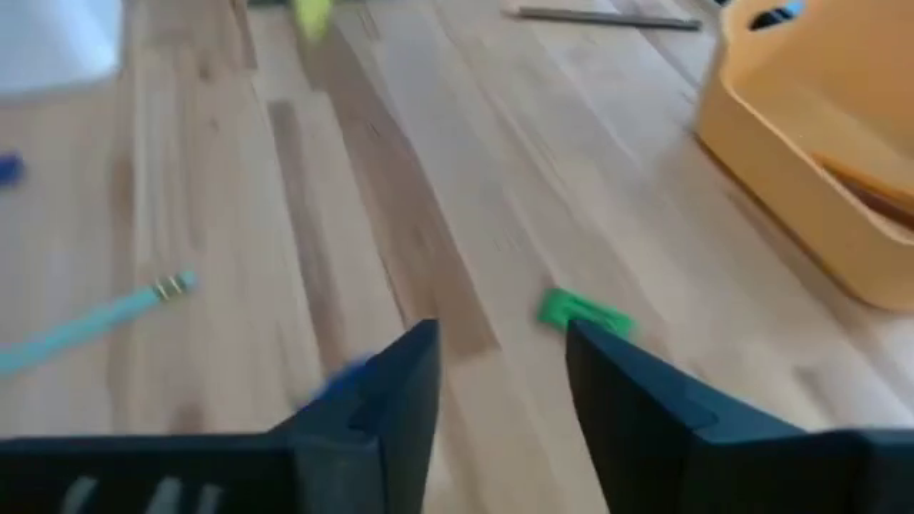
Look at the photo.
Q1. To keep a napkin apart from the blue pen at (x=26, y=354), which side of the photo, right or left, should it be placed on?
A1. Right.

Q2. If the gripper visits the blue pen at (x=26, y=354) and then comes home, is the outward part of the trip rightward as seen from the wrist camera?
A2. No.

